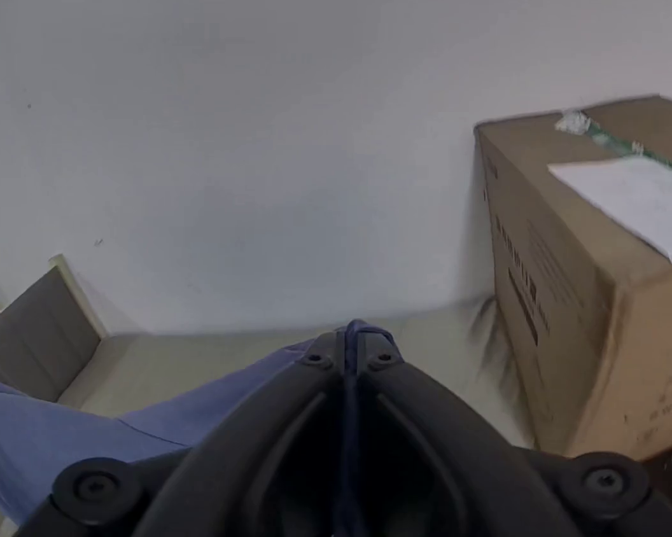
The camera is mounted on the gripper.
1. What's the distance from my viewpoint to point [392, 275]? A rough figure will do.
103 cm
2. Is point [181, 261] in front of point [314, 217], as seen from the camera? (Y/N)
N
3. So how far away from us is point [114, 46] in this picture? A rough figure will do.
74 cm
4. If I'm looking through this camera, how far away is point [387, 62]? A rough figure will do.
71 cm
